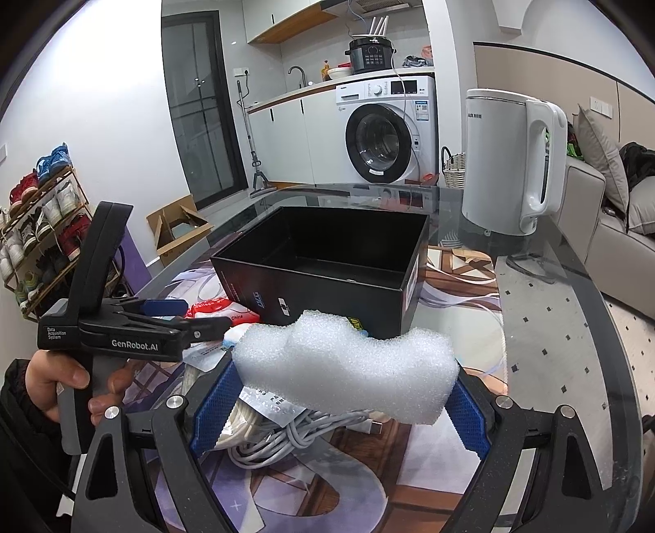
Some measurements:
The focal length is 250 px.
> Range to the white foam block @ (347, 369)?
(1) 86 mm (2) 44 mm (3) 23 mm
(1)
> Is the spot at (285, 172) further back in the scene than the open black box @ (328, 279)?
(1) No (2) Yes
(2)
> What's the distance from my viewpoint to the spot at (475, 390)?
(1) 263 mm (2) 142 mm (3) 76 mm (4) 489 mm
(3)
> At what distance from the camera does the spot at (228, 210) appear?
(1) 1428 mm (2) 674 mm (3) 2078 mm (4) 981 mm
(3)
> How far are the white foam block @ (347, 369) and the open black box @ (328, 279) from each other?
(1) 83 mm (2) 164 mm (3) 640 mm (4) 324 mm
(1)
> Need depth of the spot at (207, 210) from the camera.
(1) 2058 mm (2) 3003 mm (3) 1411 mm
(1)
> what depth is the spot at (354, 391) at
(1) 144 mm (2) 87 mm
(2)
